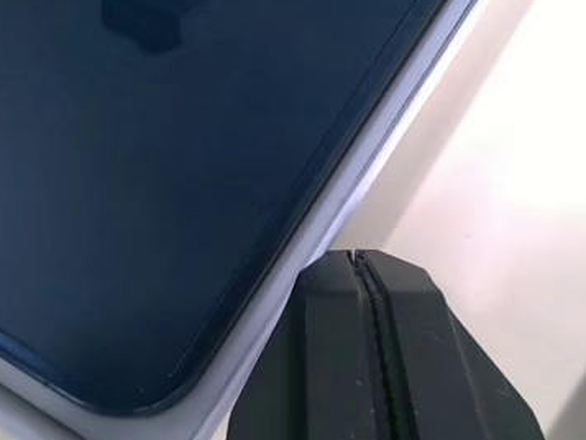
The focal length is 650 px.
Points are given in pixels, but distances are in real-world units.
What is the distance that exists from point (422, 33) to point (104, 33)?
0.167 ft

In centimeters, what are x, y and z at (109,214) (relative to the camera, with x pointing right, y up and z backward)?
(-2.7, 0.1, -9.5)

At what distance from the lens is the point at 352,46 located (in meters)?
0.104

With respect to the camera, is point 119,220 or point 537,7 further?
point 537,7

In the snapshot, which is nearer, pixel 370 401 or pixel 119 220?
pixel 370 401

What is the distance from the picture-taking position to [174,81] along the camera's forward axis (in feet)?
0.329

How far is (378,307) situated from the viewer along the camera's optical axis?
0.075 m

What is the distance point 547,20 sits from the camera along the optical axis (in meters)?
0.132

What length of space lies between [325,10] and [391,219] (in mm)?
39

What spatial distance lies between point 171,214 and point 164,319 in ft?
0.050

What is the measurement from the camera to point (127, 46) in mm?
101

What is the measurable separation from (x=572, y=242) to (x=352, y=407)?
8.0cm

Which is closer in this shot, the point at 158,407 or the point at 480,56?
the point at 158,407

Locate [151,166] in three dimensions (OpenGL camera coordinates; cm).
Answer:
(-2.1, 0.8, -9.7)

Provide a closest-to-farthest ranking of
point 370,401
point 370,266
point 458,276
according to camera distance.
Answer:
point 370,401
point 370,266
point 458,276

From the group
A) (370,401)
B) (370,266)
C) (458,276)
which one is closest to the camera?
(370,401)

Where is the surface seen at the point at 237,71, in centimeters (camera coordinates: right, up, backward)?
(-0.9, 2.3, -10.1)

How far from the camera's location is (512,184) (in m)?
0.125

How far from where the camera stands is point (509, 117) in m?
0.128

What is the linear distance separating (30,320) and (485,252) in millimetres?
80

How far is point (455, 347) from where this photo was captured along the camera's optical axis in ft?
0.226

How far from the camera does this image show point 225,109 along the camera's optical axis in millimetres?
100
